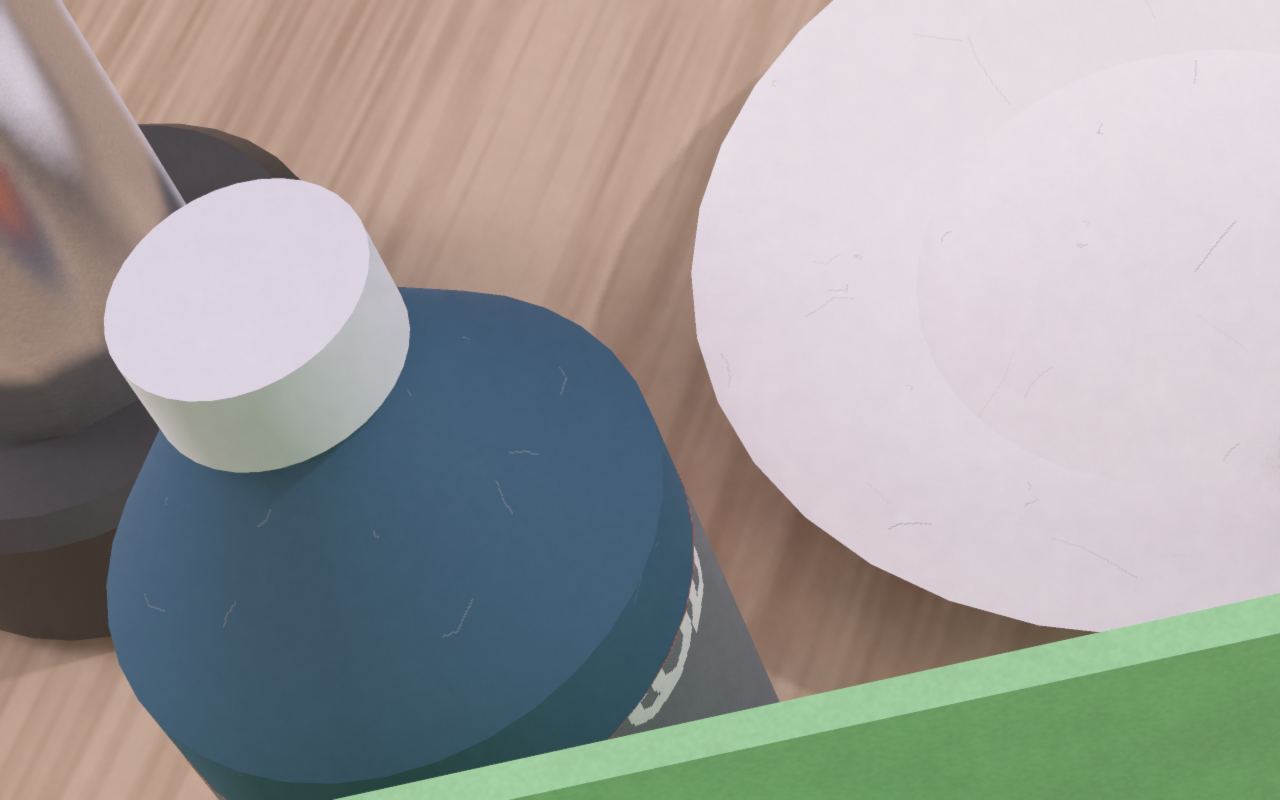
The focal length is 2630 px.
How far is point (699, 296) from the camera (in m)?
0.436
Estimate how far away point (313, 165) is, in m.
0.505
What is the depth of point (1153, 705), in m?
0.264
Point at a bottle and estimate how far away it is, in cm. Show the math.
Location: (391, 518)
Edge pixels: (117, 528), (650, 411)
Size in pixels = √((650 - 117)² + (528 - 411)²) = 546 px
Actual size ≈ 6.5 cm
Depth = focal length · actual size / size in pixels = 2630 · 6.5 / 546 = 31.3 cm
